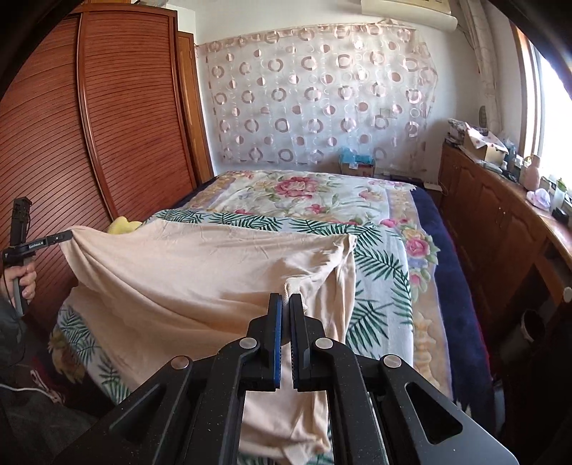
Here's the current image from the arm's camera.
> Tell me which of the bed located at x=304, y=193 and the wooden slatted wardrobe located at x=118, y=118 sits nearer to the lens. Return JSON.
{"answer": "wooden slatted wardrobe"}
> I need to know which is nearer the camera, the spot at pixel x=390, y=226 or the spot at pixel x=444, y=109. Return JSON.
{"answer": "spot at pixel x=390, y=226"}
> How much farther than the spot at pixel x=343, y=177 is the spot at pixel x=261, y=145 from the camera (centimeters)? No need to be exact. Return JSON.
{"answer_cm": 66}
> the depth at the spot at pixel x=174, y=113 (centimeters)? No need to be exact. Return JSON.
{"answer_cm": 107}
